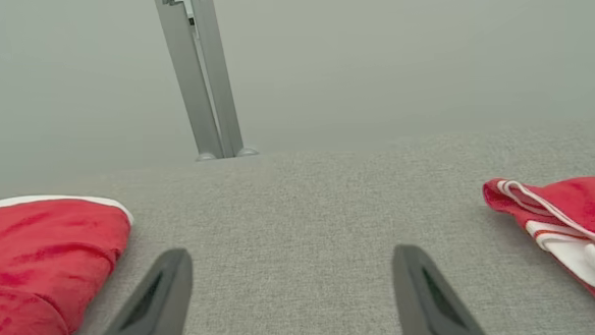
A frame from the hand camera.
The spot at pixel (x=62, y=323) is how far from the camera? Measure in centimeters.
25.8

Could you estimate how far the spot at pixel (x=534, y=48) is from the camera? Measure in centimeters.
71.9

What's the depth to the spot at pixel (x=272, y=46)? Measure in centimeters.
73.4

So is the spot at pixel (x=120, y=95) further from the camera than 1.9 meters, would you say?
no

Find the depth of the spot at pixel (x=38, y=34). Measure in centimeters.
73.6

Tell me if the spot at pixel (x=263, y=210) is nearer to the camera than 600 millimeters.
yes

